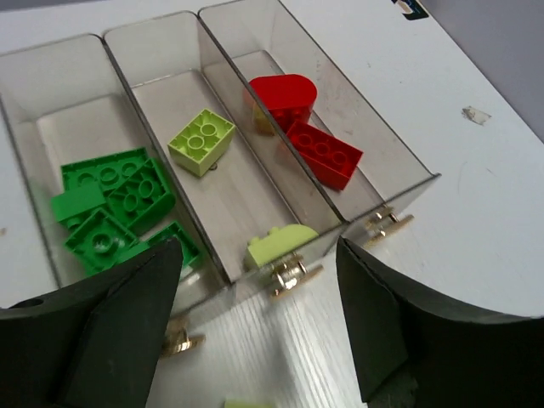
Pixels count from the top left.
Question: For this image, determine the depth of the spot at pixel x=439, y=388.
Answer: 2.5 in

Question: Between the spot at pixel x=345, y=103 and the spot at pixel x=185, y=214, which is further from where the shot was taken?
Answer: the spot at pixel x=345, y=103

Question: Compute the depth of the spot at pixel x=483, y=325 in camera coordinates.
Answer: 1.9 in

